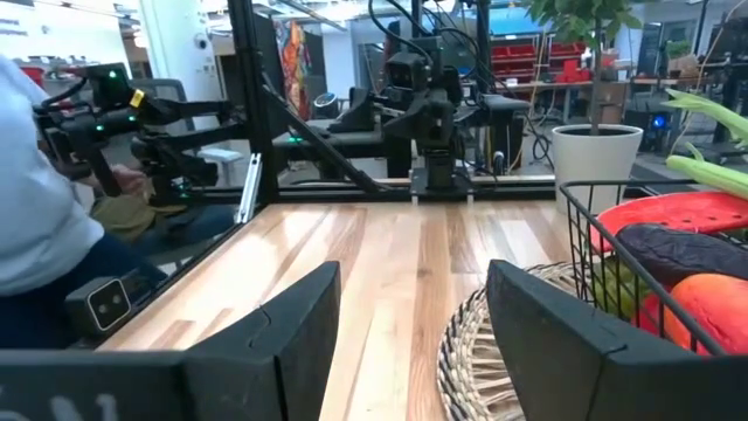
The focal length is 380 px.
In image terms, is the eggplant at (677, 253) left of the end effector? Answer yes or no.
No
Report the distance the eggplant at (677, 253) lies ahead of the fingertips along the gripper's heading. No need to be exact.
Approximately 15 centimetres
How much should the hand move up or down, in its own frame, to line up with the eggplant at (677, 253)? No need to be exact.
Down: 7 centimetres
